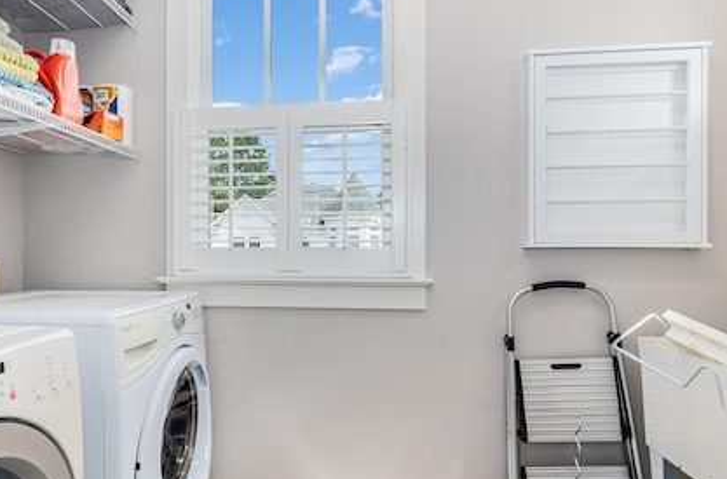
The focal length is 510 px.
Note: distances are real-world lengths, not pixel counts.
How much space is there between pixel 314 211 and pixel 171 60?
81 cm

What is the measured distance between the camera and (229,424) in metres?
1.87

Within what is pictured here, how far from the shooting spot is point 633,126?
188cm

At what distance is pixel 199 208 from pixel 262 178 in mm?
268

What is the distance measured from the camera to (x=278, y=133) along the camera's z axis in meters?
1.90

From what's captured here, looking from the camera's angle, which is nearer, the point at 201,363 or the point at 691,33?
the point at 201,363

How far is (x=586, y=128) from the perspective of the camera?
187cm

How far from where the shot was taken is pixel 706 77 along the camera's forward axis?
1.87 m

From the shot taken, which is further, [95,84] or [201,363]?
[95,84]

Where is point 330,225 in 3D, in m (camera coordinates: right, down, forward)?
(-0.13, -0.05, 1.88)

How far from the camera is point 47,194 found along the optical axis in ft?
6.22

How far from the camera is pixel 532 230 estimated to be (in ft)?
6.07

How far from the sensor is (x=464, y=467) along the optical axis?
1.86 metres

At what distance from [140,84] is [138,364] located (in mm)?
1209

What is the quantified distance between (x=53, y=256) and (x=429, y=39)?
1647 millimetres

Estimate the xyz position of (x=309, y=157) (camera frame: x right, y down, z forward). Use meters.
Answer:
(-0.21, -0.30, 1.89)

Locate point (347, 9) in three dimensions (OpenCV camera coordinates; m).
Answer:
(-0.07, -0.88, 2.01)

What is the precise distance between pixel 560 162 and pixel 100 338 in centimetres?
155

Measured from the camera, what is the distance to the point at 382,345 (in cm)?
188

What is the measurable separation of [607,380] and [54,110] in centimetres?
200
